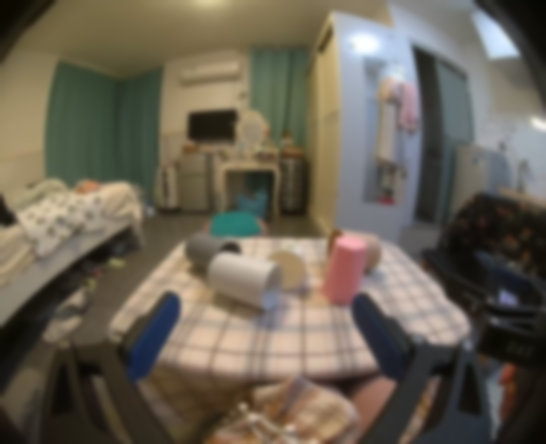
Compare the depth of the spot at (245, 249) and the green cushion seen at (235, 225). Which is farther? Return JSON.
{"estimate": "green cushion seen at (235, 225)"}
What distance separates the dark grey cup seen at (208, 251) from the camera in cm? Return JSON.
{"estimate_cm": 35.7}
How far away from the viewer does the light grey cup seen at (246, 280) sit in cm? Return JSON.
{"estimate_cm": 27.8}
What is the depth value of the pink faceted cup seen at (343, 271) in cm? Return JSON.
{"estimate_cm": 28.9}
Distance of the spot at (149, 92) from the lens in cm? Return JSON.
{"estimate_cm": 248.4}
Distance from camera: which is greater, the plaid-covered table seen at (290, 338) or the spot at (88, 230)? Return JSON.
{"estimate": "spot at (88, 230)"}
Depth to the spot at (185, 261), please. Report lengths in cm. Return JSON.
{"estimate_cm": 43.4}
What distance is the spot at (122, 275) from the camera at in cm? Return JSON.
{"estimate_cm": 121.2}
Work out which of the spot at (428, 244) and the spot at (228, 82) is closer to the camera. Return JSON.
{"estimate": "spot at (428, 244)"}
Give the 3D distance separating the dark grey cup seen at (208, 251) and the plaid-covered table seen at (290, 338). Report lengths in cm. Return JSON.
{"estimate_cm": 20.2}
